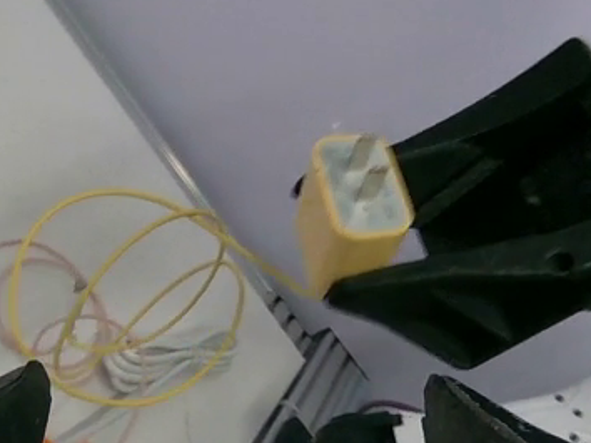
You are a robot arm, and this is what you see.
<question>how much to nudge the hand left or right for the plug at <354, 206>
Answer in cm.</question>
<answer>right by 3.5 centimeters</answer>
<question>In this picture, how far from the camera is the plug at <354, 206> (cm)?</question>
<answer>21.0 centimeters</answer>
